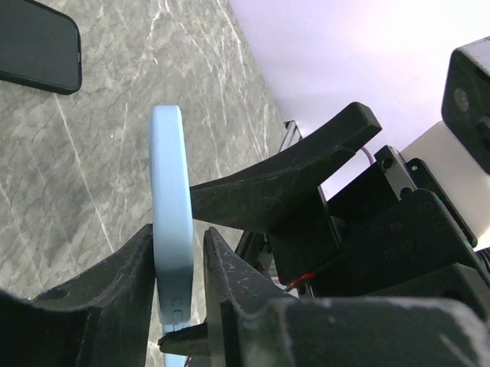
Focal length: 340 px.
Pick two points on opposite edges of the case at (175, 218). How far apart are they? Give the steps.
Actual span ≈ 1.2 cm
Endpoints: (153, 219), (192, 218)
Span in pixels = √((192 - 153)² + (219 - 218)²) = 39 px
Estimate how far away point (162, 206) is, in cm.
10.7
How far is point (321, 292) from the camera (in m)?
0.179
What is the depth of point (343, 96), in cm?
65.4
